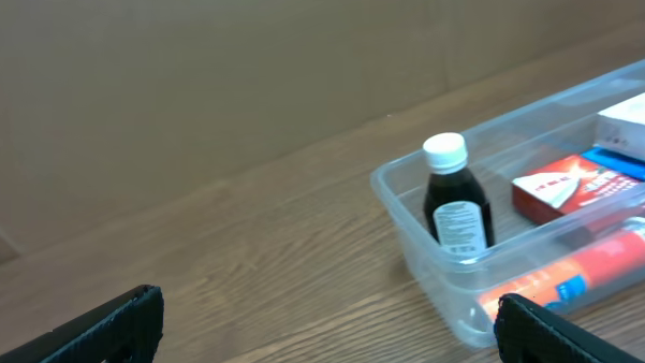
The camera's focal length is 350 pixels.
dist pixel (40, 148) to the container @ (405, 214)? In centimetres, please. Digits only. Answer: 56.6
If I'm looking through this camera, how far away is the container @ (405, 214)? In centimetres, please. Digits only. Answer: 23.4
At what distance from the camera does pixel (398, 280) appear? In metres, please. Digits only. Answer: 0.310
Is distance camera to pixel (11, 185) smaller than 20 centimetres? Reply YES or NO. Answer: NO
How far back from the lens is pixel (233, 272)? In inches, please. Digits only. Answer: 15.4
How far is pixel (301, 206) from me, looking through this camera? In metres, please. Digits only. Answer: 0.460
